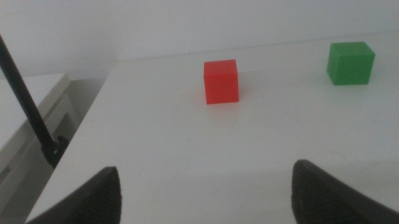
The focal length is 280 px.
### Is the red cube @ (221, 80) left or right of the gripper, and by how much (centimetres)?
Right 3.1 centimetres

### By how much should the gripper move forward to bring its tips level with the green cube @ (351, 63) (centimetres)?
Approximately 33.0 centimetres

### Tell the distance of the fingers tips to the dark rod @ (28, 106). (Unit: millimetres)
Approximately 403 millimetres

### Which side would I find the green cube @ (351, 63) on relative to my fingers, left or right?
Right

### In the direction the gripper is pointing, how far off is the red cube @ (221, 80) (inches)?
Approximately 12.4 inches

